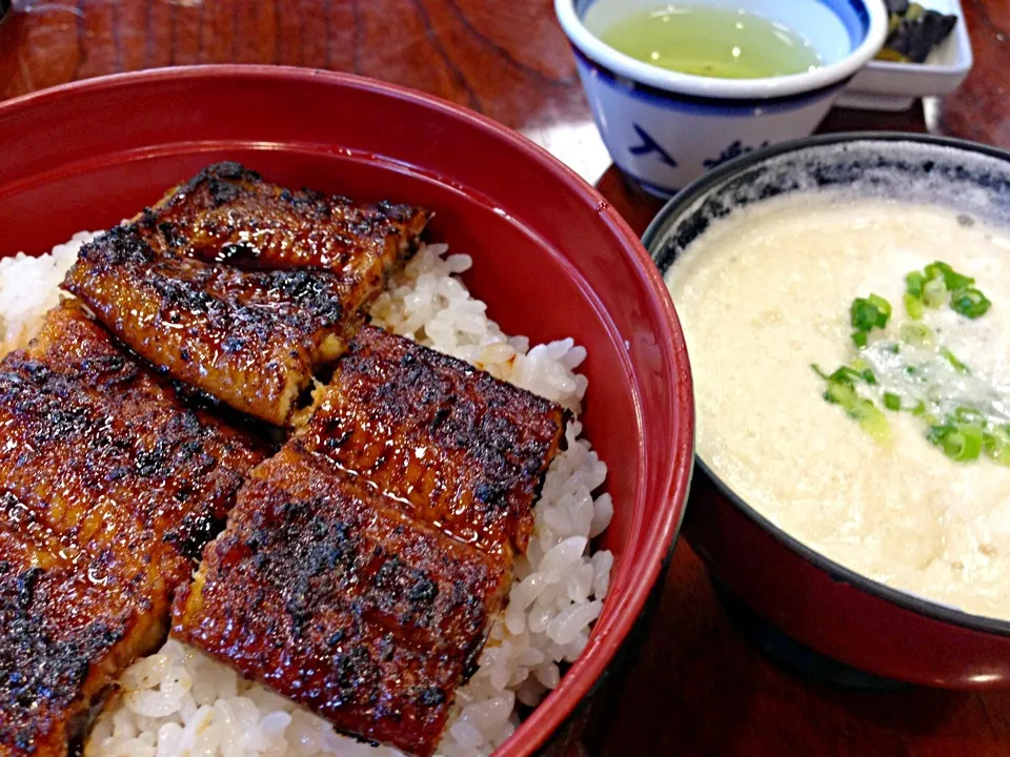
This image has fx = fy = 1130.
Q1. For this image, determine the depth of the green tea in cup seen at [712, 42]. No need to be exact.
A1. 33 centimeters

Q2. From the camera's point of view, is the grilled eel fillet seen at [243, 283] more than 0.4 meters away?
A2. no

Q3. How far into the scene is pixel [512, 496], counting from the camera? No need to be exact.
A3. 21 centimeters

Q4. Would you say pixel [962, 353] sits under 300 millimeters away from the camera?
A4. yes

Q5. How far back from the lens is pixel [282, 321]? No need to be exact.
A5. 22 centimeters

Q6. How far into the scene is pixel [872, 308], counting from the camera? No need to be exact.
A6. 25 centimeters

